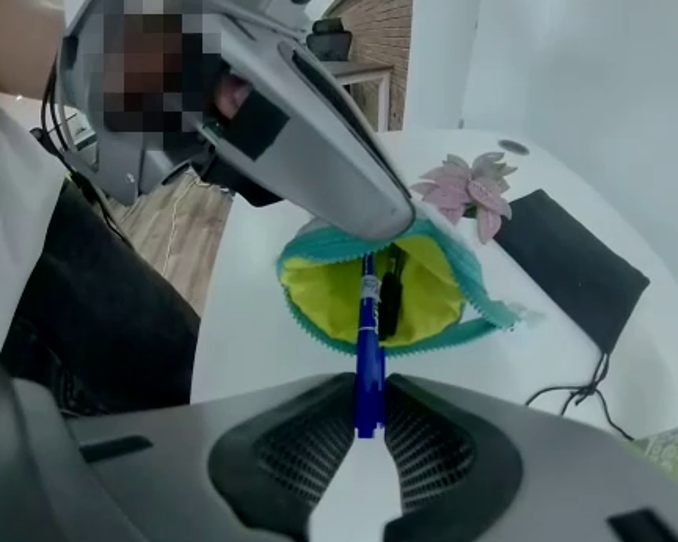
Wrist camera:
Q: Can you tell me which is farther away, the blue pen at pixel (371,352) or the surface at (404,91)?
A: surface at (404,91)
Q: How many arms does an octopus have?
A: An octopus has eight arms.
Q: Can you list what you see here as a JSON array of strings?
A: ["robot gripper", "second gripper", "blue marker", "zippered pouch", "artificial-looking flower", "dark flat pouch with cord", "white table", "person in dark trousers", "wood-look floor", "brick wall"]
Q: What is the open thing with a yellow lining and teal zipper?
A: A zippered pouch.
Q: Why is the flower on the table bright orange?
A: It isn't; it's pale pink.
